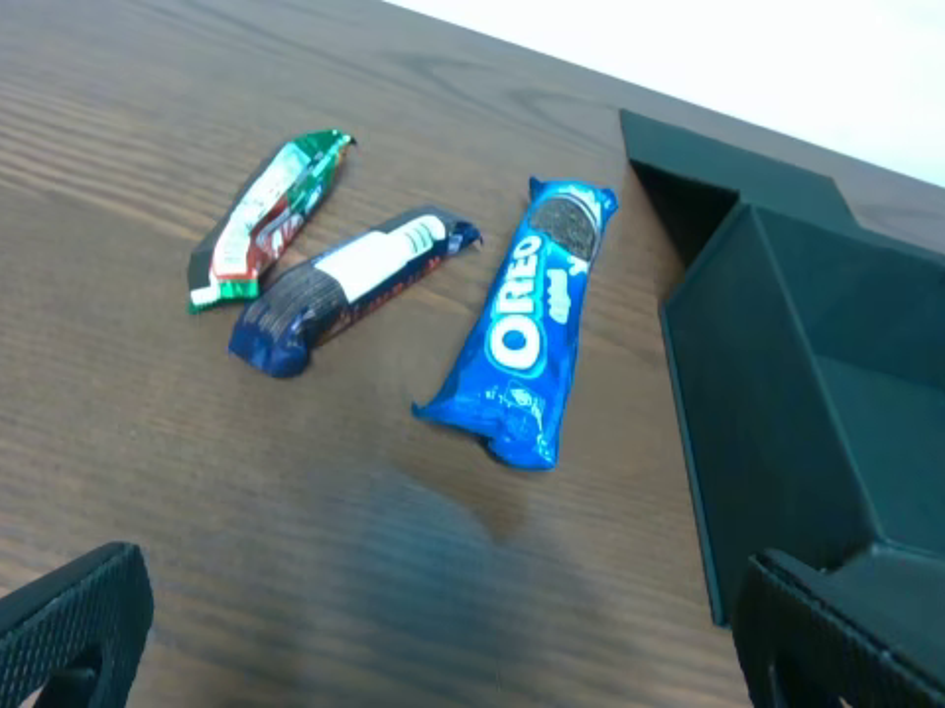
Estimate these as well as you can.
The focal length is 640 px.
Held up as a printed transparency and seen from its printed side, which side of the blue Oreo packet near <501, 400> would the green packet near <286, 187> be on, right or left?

Left.

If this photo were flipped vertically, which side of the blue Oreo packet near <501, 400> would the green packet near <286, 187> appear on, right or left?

Left.

